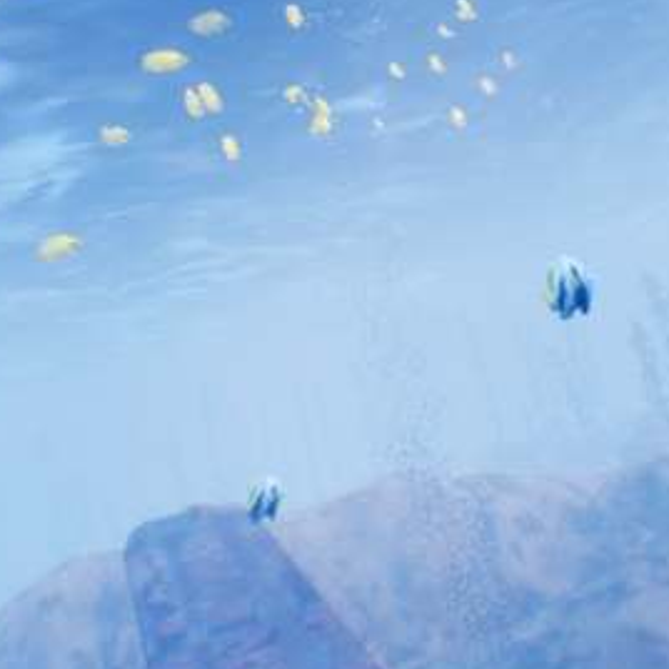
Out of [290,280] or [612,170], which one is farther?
[290,280]

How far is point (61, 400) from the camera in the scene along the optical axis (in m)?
83.9

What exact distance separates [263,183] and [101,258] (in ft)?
28.8

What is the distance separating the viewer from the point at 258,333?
225ft

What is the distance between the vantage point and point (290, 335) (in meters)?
76.3

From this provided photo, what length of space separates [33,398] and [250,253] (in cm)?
4503

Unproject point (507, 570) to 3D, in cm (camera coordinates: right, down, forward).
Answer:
(266, 340, 1269)

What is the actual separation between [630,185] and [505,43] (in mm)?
26092

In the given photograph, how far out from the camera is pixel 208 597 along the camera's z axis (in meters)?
10.7

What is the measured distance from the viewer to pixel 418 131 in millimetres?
25385

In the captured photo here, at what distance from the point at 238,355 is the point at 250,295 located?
33653 mm

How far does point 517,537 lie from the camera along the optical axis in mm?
13112

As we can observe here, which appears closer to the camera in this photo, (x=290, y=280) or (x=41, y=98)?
(x=41, y=98)

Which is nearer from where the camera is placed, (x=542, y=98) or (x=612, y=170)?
(x=542, y=98)

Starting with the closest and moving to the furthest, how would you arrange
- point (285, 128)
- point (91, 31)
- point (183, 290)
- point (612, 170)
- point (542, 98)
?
1. point (91, 31)
2. point (285, 128)
3. point (542, 98)
4. point (612, 170)
5. point (183, 290)

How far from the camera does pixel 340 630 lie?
33.6 ft

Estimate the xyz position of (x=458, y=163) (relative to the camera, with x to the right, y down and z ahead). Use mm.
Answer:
(4880, -6796, 30363)

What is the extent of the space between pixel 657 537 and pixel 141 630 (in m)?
7.20

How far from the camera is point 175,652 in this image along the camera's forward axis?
397 inches

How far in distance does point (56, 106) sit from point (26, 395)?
58.7 metres

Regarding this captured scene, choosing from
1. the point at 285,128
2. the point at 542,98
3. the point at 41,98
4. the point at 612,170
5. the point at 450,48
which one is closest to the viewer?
the point at 41,98

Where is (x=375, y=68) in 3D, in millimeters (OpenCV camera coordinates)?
(1064, -6888, 19665)

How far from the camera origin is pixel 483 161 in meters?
30.8
